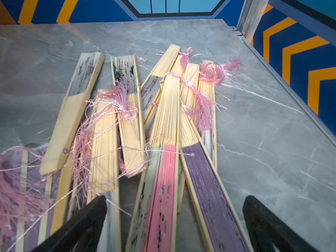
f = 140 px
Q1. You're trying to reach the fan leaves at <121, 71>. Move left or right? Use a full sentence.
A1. With respect to the fingers, the fan leaves at <121, 71> are located on the left.

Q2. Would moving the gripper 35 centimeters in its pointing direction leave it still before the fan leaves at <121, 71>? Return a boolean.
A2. False

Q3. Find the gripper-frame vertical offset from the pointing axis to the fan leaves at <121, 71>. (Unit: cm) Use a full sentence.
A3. In the wrist camera image, the vertical offset of the fan leaves at <121, 71> from the gripper's pointing line is 5.7 centimeters up.

